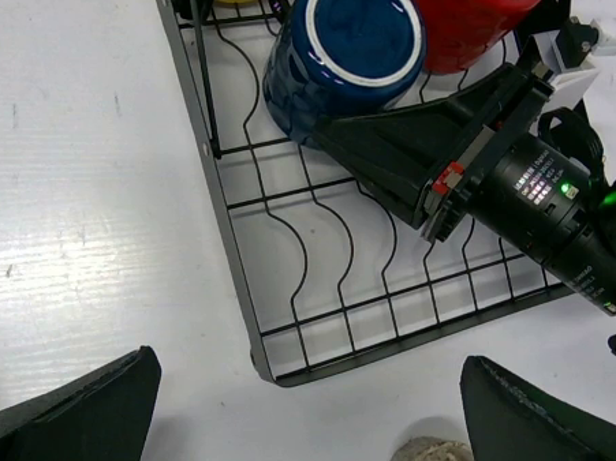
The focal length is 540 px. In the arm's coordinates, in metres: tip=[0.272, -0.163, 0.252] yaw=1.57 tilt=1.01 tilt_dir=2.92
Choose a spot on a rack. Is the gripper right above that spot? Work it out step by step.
Rack: pixel (342, 289)
Going straight down, the gripper lands at: (213, 353)
Gap right in the picture ≈ 0.094 m
Gap up in the picture ≈ 0.049 m
Picture right, in the arm's axes = (cos(yaw), sin(yaw)) = (cos(1.57), sin(1.57)) = (0.001, 1.000)
Picture up, in the arm's axes = (-sin(yaw), cos(yaw)) = (-1.000, 0.001)
Move = gap right * picture right + gap up * picture up = 0.094 * (0.001, 1.000) + 0.049 * (-1.000, 0.001) = (-0.049, 0.094) m
Goal = tip + move = (0.272, -0.163) + (-0.049, 0.094) = (0.223, -0.069) m
Distance to move = sqrt((-0.049)^2 + 0.094^2) = 0.106 m
Lined up (within 0.02 m)? 0.106 >= 0.02, so no
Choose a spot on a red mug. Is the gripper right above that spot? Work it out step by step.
Red mug: pixel (470, 7)
Going straight down, the gripper lands at: (213, 353)
Gap right in the picture ≈ 0.144 m
Gap up in the picture ≈ 0.224 m
Picture right, in the arm's axes = (cos(yaw), sin(yaw)) = (cos(1.57), sin(1.57)) = (0.001, 1.000)
Picture up, in the arm's axes = (-sin(yaw), cos(yaw)) = (-1.000, 0.001)
Move = gap right * picture right + gap up * picture up = 0.144 * (0.001, 1.000) + 0.224 * (-1.000, 0.001) = (-0.224, 0.144) m
Goal = tip + move = (0.272, -0.163) + (-0.224, 0.144) = (0.048, -0.019) m
Distance to move = sqrt((-0.224)^2 + 0.144^2) = 0.266 m
Lined up (within 0.02 m)? 0.266 >= 0.02, so no
